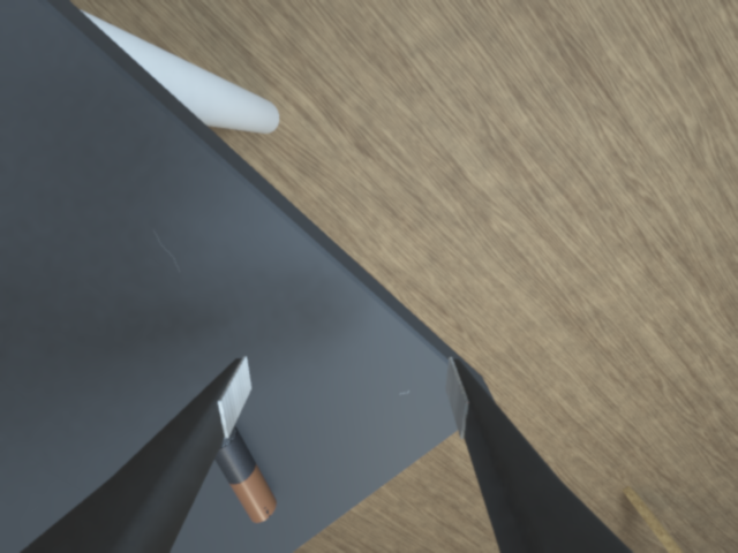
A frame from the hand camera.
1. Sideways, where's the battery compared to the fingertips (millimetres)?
68 mm left
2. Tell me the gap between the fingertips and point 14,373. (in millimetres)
about 218 mm
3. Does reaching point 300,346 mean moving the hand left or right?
left
